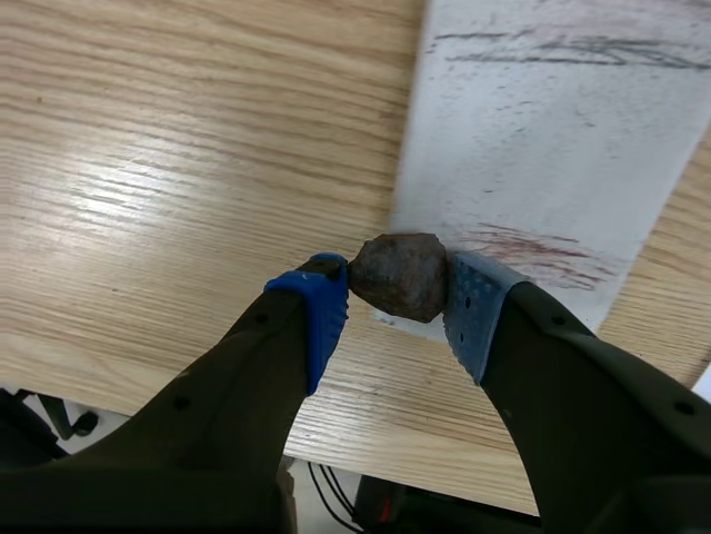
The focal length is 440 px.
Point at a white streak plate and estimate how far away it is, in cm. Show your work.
Location: (533, 146)
Edges: (408, 122), (683, 170)
Apparent span = sqrt((683 - 408)^2 + (170 - 122)^2) = 279 px
True span: about 6.5 cm
Depth = focal length * true span / apparent span = 440 * 6.5 / 279 = 10.3 cm
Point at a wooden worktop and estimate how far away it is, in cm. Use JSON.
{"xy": [190, 167], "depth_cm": 12.9}
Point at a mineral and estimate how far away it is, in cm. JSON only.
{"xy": [400, 275], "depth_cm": 13.3}
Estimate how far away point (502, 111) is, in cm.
9.9
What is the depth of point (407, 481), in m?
0.19
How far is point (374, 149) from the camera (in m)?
0.12
